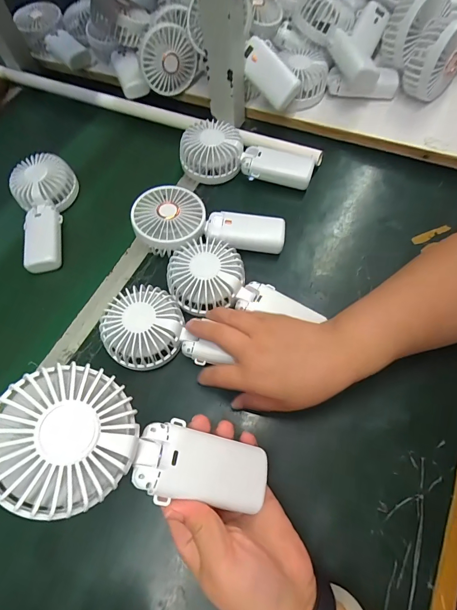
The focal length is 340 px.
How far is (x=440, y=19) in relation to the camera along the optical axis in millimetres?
459

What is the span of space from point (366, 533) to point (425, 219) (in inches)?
14.55

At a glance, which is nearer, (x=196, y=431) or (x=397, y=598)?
(x=196, y=431)

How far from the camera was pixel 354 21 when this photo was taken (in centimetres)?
51.2

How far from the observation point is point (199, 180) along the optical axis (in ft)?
1.528

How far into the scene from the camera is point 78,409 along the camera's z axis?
195mm

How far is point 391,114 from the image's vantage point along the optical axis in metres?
0.501

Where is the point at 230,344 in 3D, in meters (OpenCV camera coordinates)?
(0.001, 0.037, 0.317)

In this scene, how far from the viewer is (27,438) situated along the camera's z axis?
0.178 m

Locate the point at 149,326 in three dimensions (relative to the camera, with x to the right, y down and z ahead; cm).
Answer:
(-8.0, 2.2, 33.8)

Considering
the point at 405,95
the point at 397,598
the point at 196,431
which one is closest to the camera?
the point at 196,431

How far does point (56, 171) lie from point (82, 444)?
0.411 meters

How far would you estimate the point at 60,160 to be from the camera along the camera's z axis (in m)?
0.471

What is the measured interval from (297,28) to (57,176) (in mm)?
405

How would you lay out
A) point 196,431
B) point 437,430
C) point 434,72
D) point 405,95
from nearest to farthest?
1. point 196,431
2. point 437,430
3. point 434,72
4. point 405,95

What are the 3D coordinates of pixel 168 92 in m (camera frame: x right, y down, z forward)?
(-0.095, -0.334, 0.529)

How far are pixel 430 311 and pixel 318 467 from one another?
0.177 m

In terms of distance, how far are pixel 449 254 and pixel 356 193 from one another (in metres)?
0.167

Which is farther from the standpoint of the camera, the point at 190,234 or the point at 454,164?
the point at 454,164

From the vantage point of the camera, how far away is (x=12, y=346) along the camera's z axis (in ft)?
1.667

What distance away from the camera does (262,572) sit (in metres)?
0.211

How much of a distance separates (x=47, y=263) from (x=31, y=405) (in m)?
0.289
